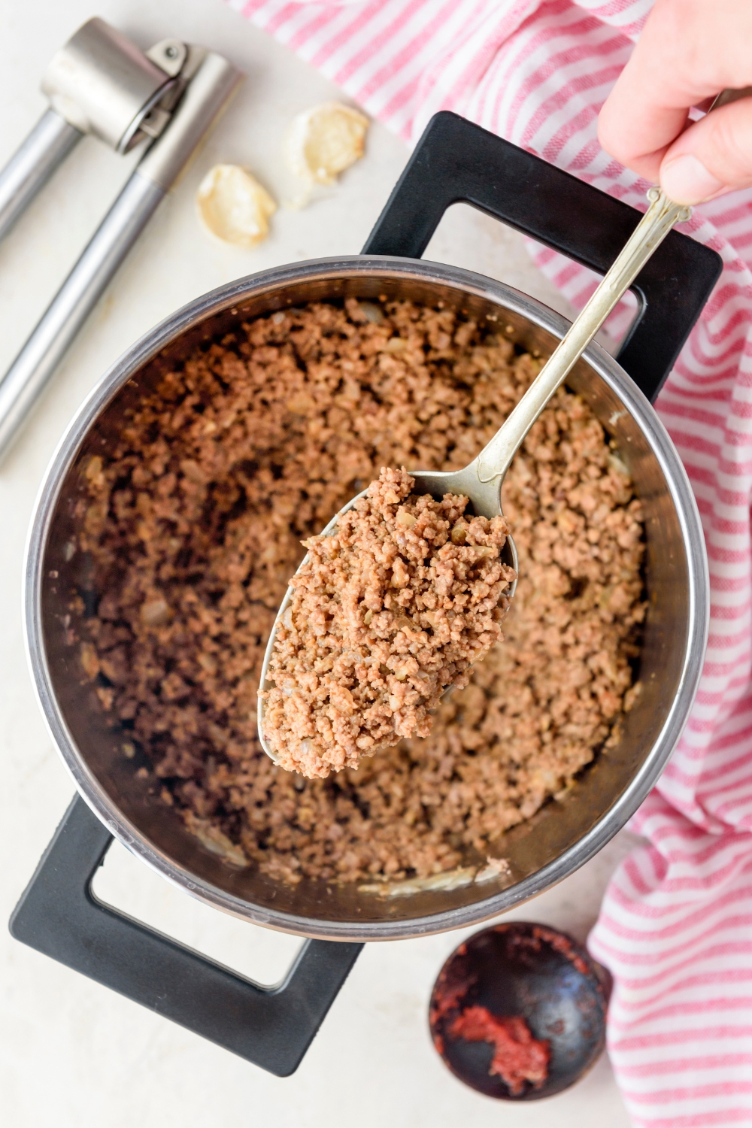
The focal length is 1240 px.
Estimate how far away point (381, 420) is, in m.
0.368
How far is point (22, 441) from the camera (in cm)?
39.4
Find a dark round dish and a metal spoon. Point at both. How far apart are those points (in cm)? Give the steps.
Dark round dish: at (528, 994), depth ≈ 39.6 cm
Metal spoon: at (529, 404), depth ≈ 31.1 cm
Offset across the image ≈ 17.8 cm
Depth offset = 39.6 - 31.1 = 8.5 cm
Straight-line distance = √(offset across the image² + depth offset²) = √(17.8² + 8.5²) = 19.7 cm
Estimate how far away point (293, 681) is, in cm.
32.1
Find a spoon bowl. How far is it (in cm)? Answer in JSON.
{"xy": [422, 486], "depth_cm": 33.6}
